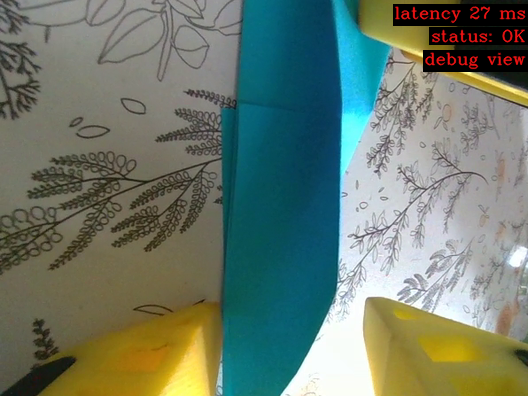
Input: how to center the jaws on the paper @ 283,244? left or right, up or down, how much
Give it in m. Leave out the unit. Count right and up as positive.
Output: (-0.003, 0.017)
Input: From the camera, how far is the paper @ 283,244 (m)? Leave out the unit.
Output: 0.096
